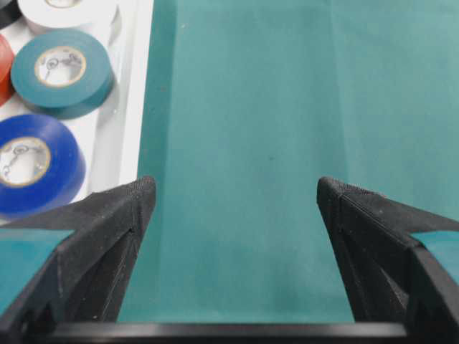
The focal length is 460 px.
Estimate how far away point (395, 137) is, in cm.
34.3
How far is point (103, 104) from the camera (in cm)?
34.9
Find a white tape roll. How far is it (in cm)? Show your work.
Location: (91, 17)
Endpoints: (27, 21), (111, 21)
Size in pixels = 111 − 27 = 84 px
True size ≈ 6.5 cm
Distance = focal length × true size ÷ size in pixels = 460 × 6.5 ÷ 84 = 35.6 cm
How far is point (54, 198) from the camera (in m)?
0.294
